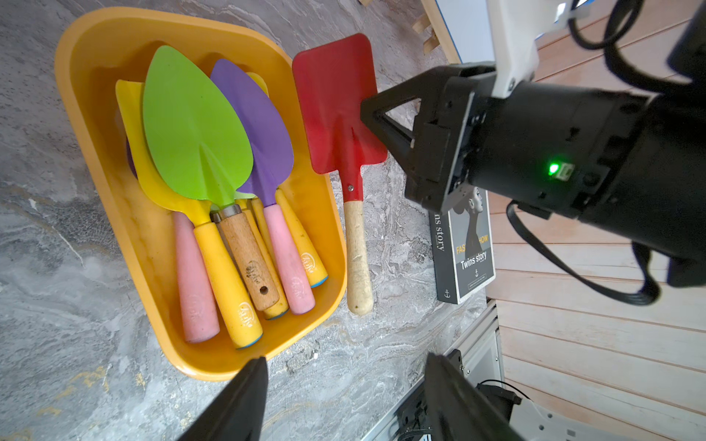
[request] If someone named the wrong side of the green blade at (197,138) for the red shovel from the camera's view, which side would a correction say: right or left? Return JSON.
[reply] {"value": "right"}
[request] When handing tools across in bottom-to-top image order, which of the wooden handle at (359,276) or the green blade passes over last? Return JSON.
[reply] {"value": "the green blade"}
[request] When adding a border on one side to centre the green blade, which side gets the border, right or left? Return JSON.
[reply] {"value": "left"}
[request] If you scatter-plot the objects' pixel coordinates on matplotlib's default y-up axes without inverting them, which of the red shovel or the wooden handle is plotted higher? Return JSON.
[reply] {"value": "the wooden handle"}
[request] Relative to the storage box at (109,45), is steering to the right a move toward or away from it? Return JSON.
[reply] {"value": "away from"}
